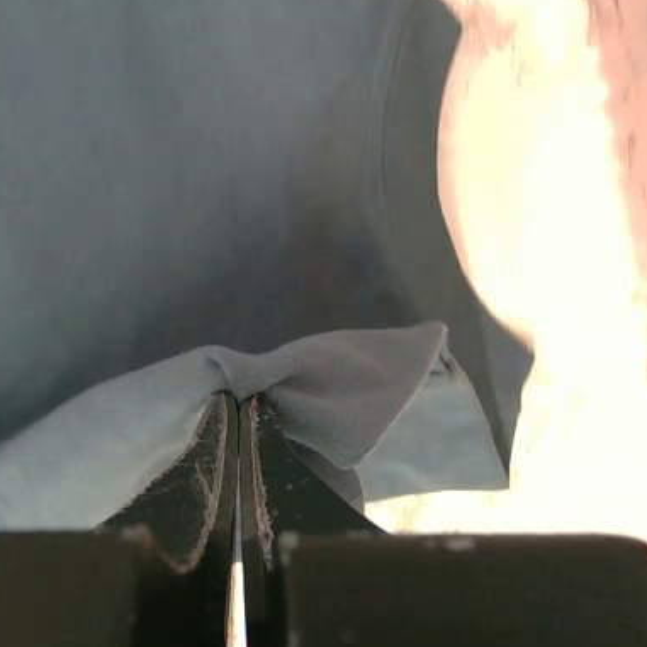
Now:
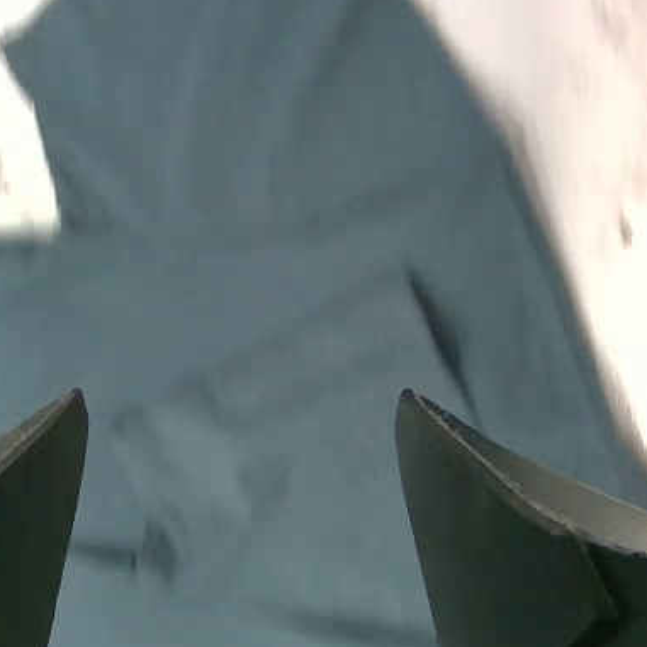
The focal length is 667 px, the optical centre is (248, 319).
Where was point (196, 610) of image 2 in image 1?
hidden
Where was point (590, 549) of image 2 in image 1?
on the gripper
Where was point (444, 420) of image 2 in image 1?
on the gripper
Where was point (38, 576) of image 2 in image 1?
on the gripper
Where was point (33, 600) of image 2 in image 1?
on the gripper
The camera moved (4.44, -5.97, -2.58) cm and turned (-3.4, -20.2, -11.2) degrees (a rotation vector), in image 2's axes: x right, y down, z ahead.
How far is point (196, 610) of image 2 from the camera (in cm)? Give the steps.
In image 1: hidden, so can't triangulate
Estimated depth ~ 40.2 cm
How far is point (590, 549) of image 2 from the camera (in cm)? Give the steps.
In image 1: it moves with the camera, so can't triangulate
Estimated depth ~ 6.7 cm
